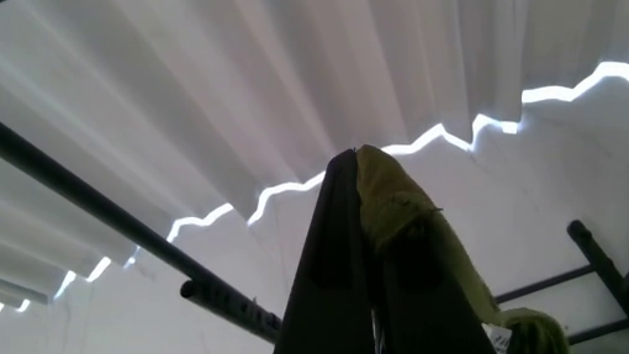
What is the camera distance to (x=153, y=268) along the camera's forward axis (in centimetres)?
151.7

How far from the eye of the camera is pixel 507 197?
120.0 centimetres

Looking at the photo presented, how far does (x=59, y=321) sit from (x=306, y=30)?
56.13 inches

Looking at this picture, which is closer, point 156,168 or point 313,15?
point 313,15

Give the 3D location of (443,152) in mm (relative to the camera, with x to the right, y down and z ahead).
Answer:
(450, -85, 1363)

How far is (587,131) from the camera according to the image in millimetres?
1225

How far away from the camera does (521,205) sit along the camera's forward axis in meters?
1.171

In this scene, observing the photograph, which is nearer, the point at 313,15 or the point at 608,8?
the point at 313,15

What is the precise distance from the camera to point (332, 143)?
132.1cm

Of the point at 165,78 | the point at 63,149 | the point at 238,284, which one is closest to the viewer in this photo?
the point at 165,78

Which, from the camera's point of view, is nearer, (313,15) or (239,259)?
(313,15)

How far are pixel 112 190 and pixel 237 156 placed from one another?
0.436m

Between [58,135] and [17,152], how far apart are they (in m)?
0.955

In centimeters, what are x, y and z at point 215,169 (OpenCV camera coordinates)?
(-32.0, -2.4, 131.8)

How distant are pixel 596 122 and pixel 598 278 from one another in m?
0.524

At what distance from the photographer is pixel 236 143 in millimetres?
1280

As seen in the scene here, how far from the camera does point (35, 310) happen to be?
63.07 inches

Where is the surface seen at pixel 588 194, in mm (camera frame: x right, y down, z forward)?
(798, 50, 1121)

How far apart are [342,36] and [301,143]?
410mm

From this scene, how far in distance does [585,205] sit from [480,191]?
0.934 feet

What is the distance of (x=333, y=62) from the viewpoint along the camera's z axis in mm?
1090

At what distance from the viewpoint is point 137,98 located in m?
1.043

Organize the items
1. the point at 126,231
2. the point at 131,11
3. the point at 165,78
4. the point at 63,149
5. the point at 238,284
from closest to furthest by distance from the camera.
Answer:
the point at 126,231
the point at 131,11
the point at 165,78
the point at 63,149
the point at 238,284
